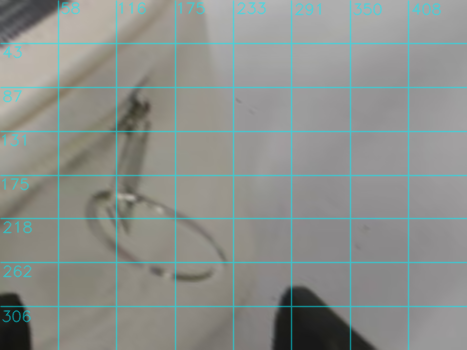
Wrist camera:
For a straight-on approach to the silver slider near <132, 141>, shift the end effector 0.004 metres left and 0.031 metres up.
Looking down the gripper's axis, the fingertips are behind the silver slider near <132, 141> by 0.032 metres.
